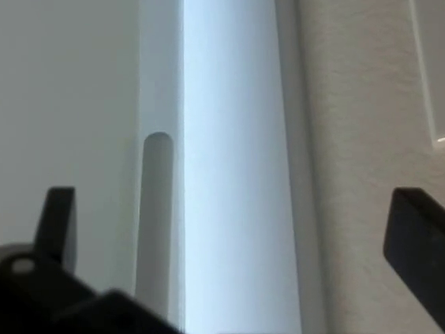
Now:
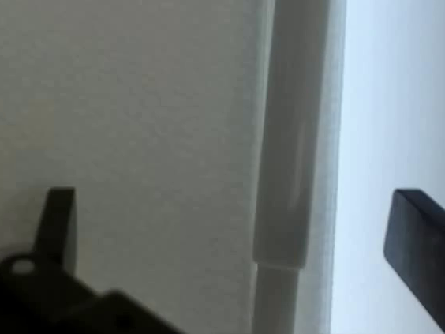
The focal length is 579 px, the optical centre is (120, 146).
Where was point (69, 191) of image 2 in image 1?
on the gripper
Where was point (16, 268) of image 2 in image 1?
on the gripper
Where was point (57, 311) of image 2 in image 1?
on the gripper
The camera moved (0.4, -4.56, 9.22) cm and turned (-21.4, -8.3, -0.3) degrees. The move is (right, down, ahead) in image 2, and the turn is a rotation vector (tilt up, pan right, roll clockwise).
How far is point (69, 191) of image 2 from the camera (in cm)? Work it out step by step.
Same point in image 1: it moves with the camera, so can't triangulate
Depth ≈ 15.1 cm
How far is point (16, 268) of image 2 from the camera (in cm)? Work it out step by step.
Same point in image 1: it moves with the camera, so can't triangulate
Depth ≈ 11.4 cm
